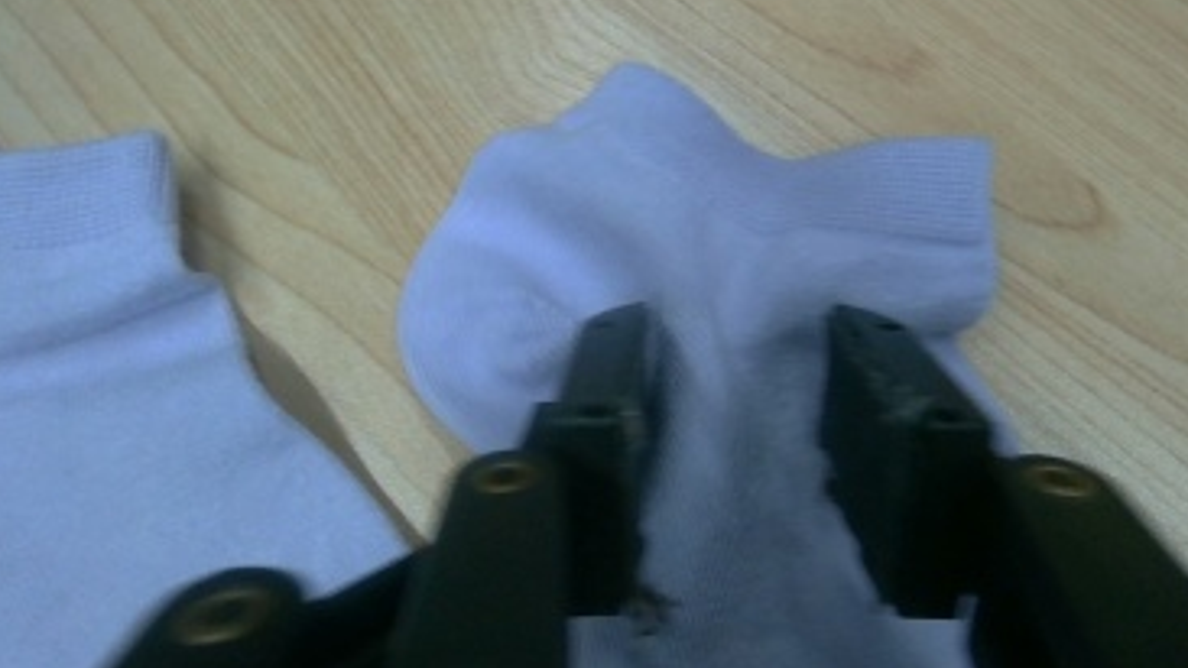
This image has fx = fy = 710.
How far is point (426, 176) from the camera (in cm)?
12.4
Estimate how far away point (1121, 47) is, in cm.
13.2
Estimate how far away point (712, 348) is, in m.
0.096
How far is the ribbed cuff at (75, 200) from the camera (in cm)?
11.7
